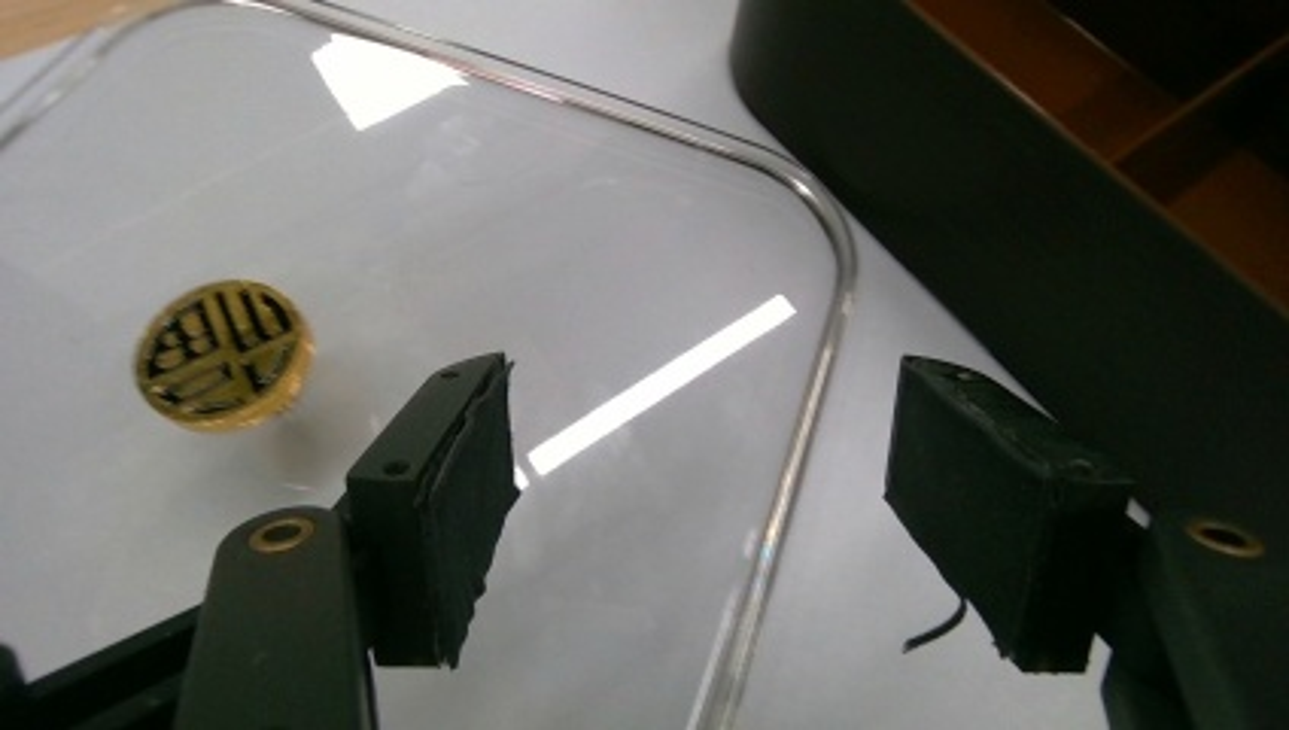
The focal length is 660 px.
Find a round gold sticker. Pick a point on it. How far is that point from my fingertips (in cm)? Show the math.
Where the fingertips would meet: at (701, 409), depth ~ 11.4 cm
Round gold sticker: at (223, 354), depth ~ 13.6 cm
Ahead = object depth - fingertip depth = 13.6 - 11.4 = 2.2 cm
Right of the fingertips ~ -9.7 cm
Down from the fingertips ~ -1.0 cm
Total distance = sqrt(ahead**2 + right**2 + down**2) = sqrt(2.2**2 + (-9.7)**2 + (-1.0)**2) = 10.0 cm
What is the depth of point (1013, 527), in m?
0.07
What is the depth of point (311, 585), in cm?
5.8
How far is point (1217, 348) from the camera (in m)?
0.13
